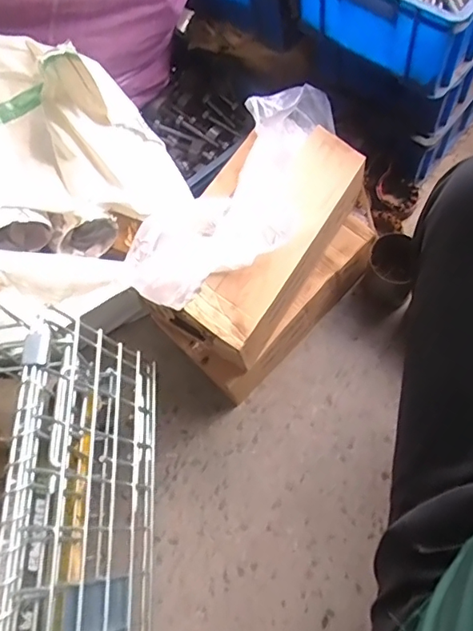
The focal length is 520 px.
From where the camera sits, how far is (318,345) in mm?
912

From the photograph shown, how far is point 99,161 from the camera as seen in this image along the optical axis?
2.239ft

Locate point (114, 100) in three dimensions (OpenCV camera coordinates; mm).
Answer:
(-186, -330, 778)

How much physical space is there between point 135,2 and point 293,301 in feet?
1.663

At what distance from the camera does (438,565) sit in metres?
0.431

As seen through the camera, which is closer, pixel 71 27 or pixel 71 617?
pixel 71 617

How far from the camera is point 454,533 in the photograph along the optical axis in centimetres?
42.2

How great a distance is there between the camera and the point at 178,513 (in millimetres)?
853

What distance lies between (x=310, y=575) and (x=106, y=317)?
541 mm

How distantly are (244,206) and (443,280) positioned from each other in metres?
0.362

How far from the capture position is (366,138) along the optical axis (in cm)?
98.8

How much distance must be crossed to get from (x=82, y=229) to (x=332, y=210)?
377 mm

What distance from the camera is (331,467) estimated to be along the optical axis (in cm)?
83.4

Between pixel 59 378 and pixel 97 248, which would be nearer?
pixel 59 378

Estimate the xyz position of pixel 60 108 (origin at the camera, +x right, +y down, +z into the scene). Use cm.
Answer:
(-21.1, -25.0, 61.9)

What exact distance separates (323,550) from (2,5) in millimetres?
906

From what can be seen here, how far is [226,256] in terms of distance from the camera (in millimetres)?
717

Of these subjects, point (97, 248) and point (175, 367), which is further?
point (175, 367)

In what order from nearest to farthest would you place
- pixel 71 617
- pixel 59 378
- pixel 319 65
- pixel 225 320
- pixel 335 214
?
pixel 71 617
pixel 59 378
pixel 225 320
pixel 335 214
pixel 319 65

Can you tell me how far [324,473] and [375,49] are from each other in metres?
0.665

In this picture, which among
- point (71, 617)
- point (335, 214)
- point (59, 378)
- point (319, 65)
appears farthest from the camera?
point (319, 65)

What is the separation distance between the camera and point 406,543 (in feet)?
1.437

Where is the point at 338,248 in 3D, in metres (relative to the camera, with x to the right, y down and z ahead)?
(0.174, -0.115, 0.861)
